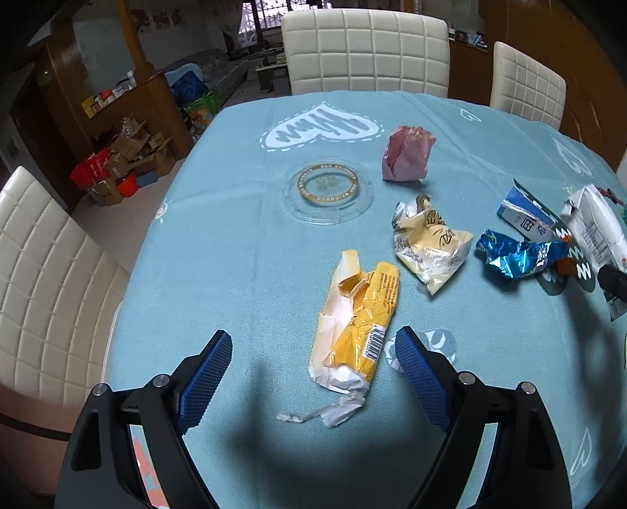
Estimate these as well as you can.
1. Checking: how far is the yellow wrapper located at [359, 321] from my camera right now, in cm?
It's roughly 13.2 centimeters from the lens.
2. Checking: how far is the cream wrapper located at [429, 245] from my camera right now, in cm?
It's roughly 15.6 centimeters from the lens.
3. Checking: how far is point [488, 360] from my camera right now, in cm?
It's roughly 12.6 centimeters from the lens.
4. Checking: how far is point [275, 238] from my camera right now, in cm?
It's roughly 19.8 centimeters from the lens.
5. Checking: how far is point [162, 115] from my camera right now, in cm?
It's roughly 141.4 centimeters from the lens.
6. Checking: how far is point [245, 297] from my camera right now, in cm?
It's roughly 17.3 centimeters from the lens.
